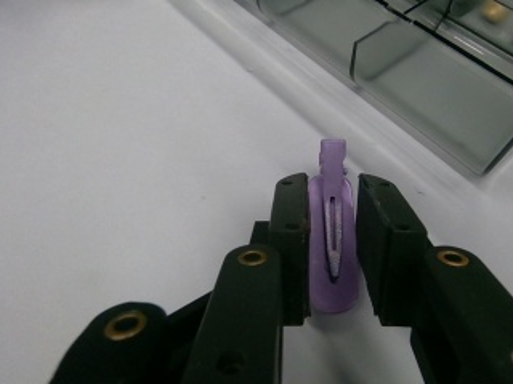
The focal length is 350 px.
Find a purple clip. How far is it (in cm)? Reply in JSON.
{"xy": [334, 263], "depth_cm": 9.0}
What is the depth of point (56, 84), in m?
0.148
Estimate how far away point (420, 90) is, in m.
0.144
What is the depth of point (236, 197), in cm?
12.1
